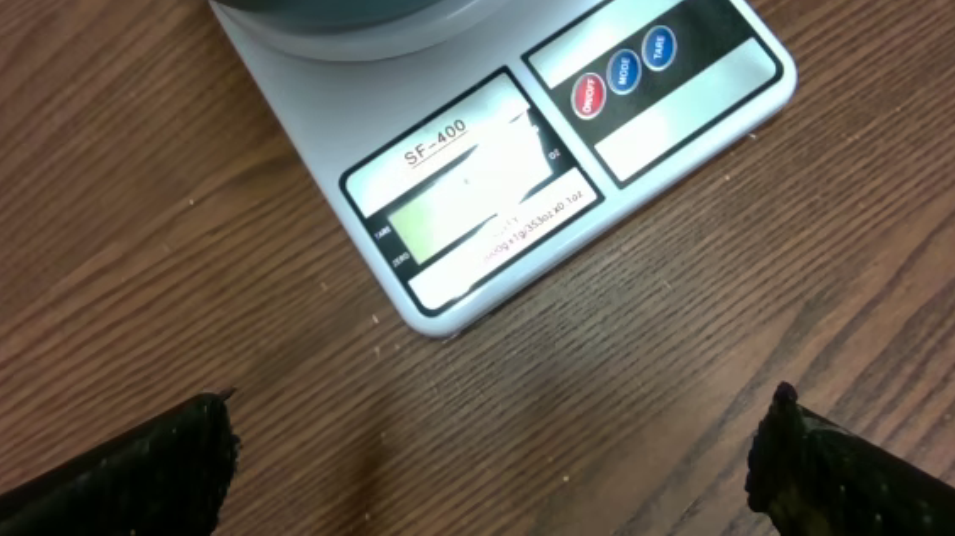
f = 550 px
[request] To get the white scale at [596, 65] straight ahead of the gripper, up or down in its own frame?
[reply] Up
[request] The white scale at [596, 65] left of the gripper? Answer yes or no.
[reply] No
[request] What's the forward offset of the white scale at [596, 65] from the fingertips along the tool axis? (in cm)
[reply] 11.7 centimetres
